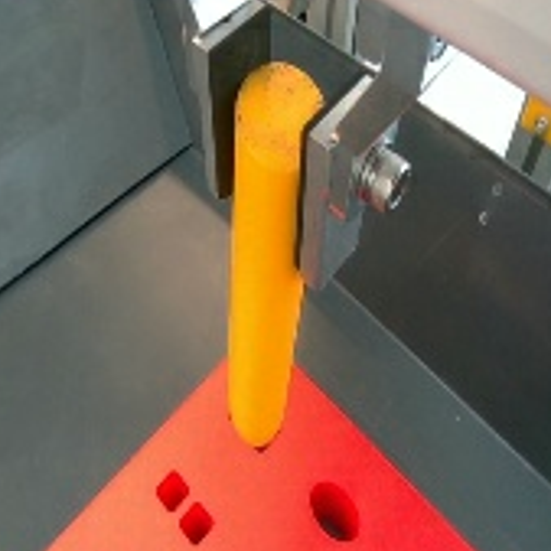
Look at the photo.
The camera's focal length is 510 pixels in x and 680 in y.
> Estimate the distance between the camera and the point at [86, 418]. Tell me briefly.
The camera is 42 cm from the point at [86, 418].
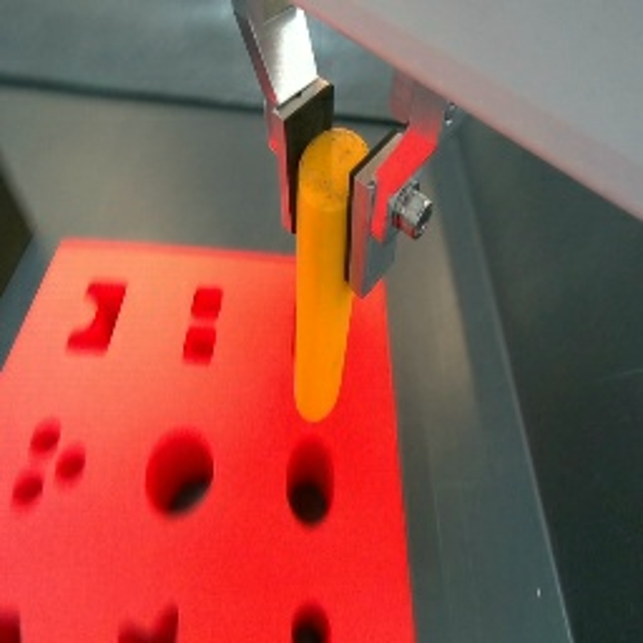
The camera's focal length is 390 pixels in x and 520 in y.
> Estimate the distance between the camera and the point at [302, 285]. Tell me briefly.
The camera is 15 cm from the point at [302, 285].
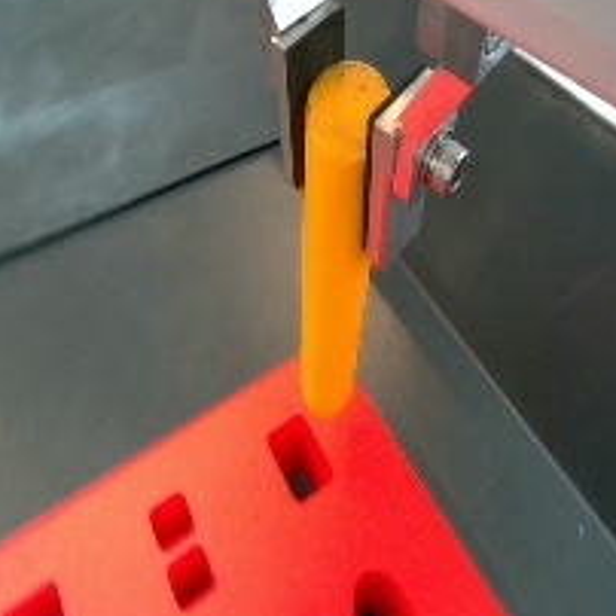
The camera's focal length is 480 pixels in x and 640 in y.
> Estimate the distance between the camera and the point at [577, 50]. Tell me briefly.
The camera is 6 cm from the point at [577, 50].
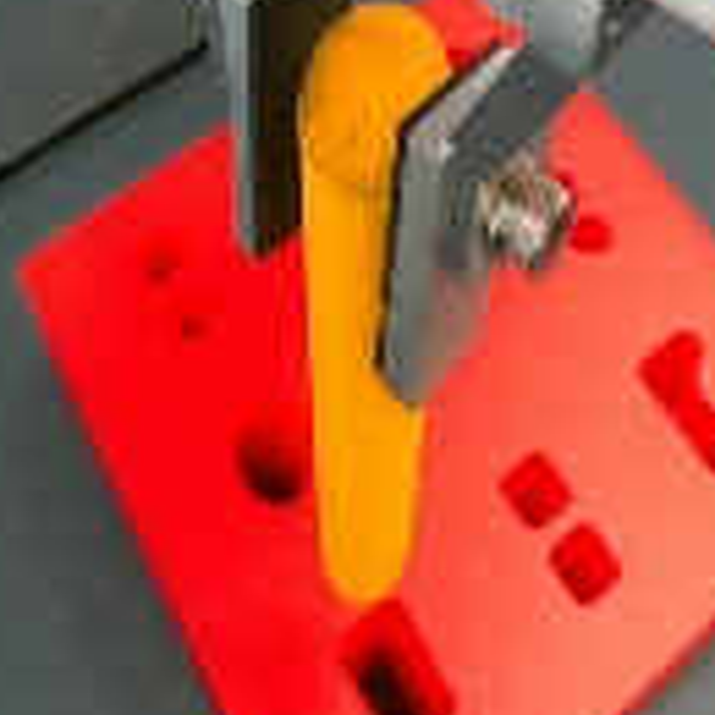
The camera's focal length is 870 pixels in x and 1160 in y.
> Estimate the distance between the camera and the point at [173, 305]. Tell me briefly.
The camera is 33 cm from the point at [173, 305].
